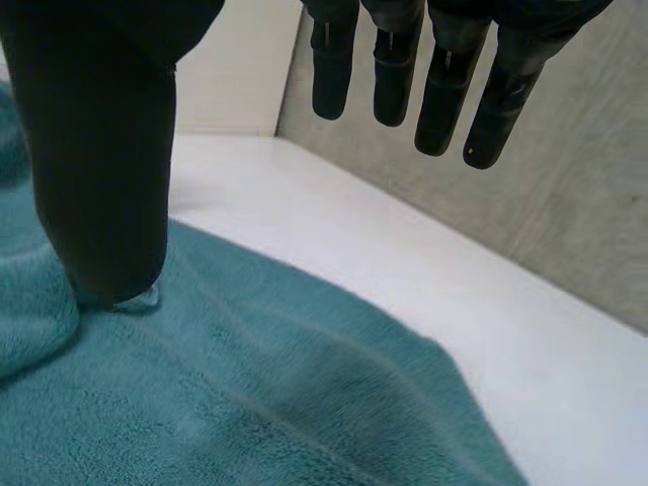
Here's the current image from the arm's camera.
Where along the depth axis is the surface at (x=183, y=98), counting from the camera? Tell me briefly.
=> Depth: 72.4 centimetres.
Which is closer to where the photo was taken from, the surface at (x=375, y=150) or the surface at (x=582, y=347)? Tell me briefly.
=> I'd say the surface at (x=582, y=347).
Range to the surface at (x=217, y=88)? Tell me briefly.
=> It's 76.3 centimetres away.
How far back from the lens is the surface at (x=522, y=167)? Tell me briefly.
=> That's 59.3 centimetres.
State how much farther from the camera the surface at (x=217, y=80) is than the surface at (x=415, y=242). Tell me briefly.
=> 14.2 centimetres behind.
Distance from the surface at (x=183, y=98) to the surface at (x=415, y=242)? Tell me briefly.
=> 48.7 centimetres or so.
